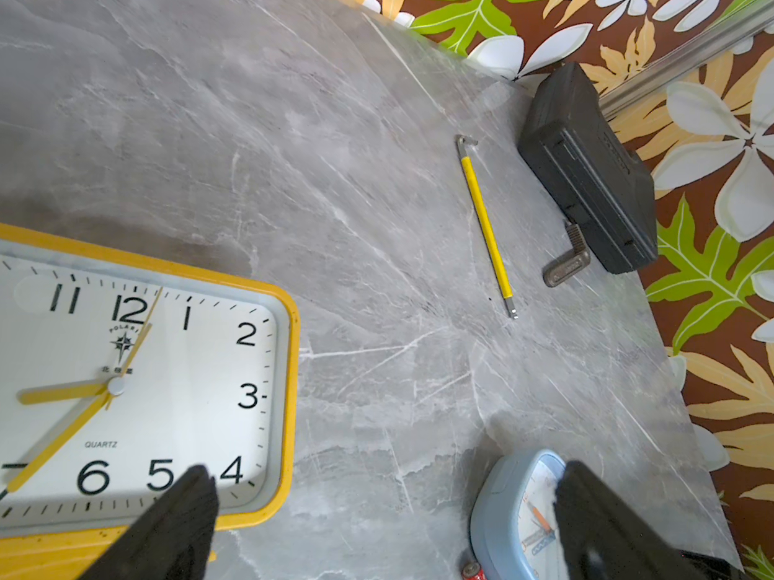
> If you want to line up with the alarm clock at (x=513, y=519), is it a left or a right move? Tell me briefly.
Right, as far as I can tell.
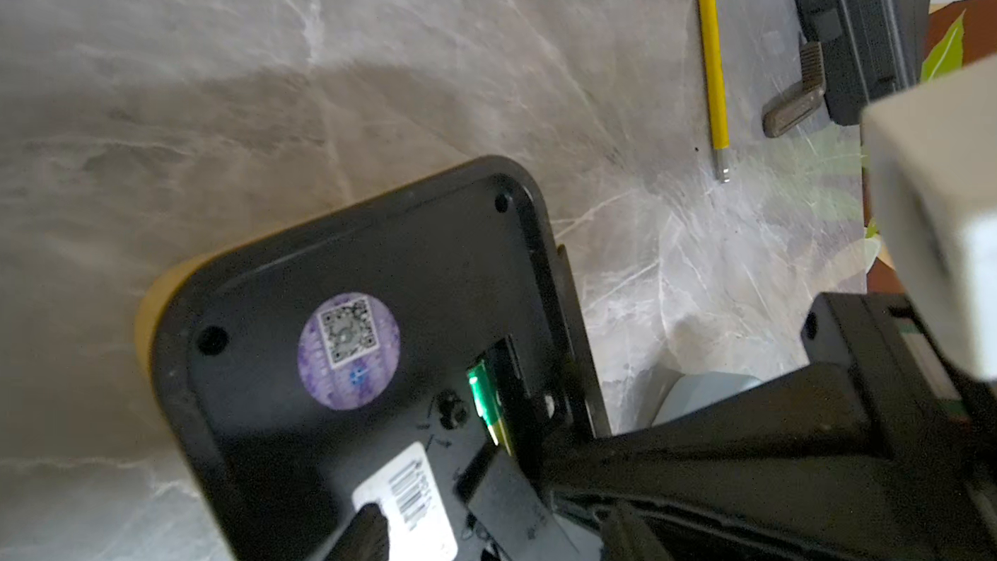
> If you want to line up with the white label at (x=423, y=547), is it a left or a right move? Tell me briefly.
Left, as far as I can tell.
